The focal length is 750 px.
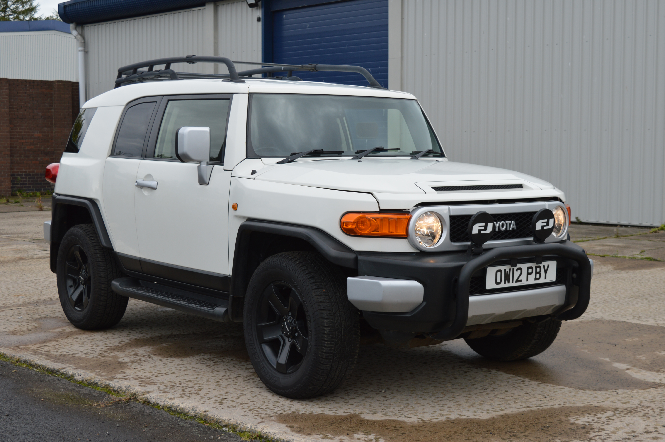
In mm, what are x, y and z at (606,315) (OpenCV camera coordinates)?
(2343, 809, 6445)

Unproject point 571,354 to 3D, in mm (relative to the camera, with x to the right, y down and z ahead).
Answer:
(1677, 933, 5285)

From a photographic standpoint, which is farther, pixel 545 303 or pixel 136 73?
pixel 136 73

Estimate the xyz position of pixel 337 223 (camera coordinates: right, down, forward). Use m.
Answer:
(0.03, 0.01, 3.95)

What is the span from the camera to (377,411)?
4066 mm

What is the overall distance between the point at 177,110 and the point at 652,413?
359 centimetres

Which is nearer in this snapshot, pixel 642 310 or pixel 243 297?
pixel 243 297

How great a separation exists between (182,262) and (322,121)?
4.34 ft

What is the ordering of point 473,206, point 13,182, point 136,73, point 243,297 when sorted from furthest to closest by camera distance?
1. point 13,182
2. point 136,73
3. point 243,297
4. point 473,206

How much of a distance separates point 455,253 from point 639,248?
7247 mm

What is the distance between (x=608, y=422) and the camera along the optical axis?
3900 mm

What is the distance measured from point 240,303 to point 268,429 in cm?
111

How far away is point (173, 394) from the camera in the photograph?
169 inches

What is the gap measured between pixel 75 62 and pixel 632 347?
129 feet

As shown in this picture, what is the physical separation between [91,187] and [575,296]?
368 cm

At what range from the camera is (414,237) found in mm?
3830

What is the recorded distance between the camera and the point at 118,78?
651cm

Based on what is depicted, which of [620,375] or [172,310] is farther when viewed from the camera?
[172,310]

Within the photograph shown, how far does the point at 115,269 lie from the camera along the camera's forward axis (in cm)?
577

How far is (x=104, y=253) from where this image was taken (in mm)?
5766

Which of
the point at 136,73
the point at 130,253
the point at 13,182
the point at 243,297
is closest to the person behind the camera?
the point at 243,297

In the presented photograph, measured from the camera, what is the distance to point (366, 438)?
144 inches

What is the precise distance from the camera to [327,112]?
509cm
